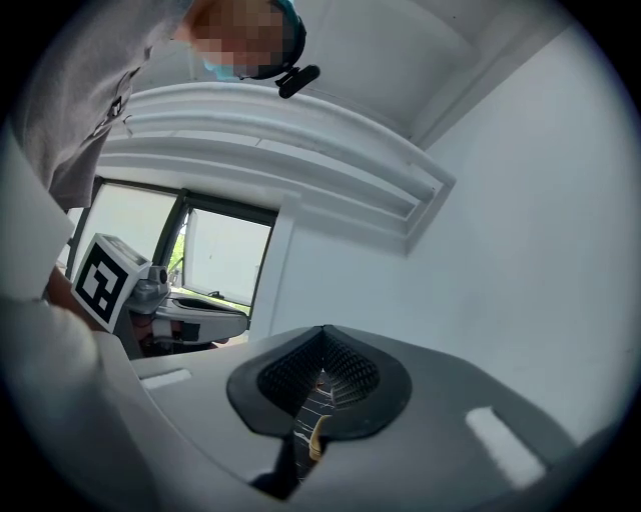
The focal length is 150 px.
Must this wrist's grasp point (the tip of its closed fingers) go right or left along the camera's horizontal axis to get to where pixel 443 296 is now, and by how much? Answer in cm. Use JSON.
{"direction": "right", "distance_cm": 73.3}

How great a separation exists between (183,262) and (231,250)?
548 millimetres

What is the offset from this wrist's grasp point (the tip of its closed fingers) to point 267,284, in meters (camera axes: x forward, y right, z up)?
(0.706, -0.300, -0.124)

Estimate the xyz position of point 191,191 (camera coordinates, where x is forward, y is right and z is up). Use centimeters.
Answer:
(102.2, -114.2, 54.1)

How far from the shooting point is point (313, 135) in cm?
71.9

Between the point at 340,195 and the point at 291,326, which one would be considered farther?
the point at 340,195

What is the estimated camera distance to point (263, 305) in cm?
78.2

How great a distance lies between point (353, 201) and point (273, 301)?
0.899 meters

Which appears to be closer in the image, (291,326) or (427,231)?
(291,326)

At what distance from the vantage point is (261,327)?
2.470 ft

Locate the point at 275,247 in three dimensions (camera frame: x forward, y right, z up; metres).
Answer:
(0.870, -0.275, 0.034)

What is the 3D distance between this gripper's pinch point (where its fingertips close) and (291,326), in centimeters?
84.4

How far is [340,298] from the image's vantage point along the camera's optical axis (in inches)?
37.24

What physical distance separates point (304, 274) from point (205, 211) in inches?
44.50

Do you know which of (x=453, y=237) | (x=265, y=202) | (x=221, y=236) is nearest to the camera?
(x=453, y=237)

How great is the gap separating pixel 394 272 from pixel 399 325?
412 millimetres

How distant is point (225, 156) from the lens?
893 millimetres

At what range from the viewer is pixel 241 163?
3.045 feet

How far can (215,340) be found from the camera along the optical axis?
0.128m

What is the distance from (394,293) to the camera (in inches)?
41.54

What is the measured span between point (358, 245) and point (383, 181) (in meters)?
0.534

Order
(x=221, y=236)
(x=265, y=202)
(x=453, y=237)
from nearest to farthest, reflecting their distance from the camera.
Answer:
(x=453, y=237) → (x=265, y=202) → (x=221, y=236)

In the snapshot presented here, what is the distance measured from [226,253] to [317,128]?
3.986 ft

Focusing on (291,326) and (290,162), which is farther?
(290,162)

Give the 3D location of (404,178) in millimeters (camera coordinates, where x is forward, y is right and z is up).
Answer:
(885, 550, 505)

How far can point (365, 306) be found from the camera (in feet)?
3.203

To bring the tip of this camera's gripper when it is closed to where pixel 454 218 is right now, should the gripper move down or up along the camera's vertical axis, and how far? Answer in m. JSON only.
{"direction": "up", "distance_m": 0.269}
